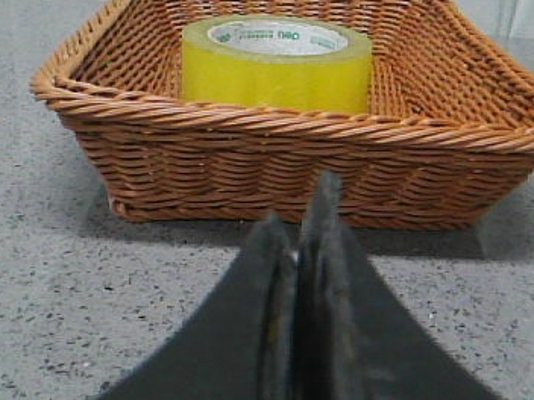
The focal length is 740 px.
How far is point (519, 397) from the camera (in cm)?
25.4
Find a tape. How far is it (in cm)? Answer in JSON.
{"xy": [261, 59], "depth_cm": 38.3}
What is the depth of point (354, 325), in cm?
7.9
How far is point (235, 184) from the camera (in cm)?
32.6
